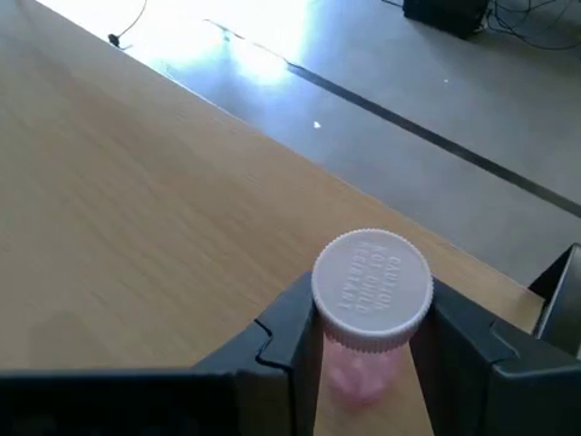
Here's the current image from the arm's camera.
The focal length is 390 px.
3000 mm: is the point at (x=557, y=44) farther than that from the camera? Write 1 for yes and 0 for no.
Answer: 0
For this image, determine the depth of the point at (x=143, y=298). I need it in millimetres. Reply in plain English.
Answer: The distance from the camera to the point at (x=143, y=298) is 148 mm.
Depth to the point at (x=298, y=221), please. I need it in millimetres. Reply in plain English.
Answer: Judging by eye, the point at (x=298, y=221) is 170 mm from the camera.
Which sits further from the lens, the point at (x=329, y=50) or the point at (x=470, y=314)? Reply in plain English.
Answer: Between the point at (x=470, y=314) and the point at (x=329, y=50), the greater distance from the camera belongs to the point at (x=329, y=50).
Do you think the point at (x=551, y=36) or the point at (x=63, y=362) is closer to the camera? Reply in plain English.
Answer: Depth-wise, of the point at (x=551, y=36) and the point at (x=63, y=362), the nearer is the point at (x=63, y=362).
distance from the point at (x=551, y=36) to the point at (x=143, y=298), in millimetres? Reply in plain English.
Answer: The distance of the point at (x=551, y=36) from the point at (x=143, y=298) is about 2975 mm.
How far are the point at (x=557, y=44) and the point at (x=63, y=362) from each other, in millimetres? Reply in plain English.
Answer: The Euclidean distance from the point at (x=557, y=44) to the point at (x=63, y=362) measures 2931 mm.
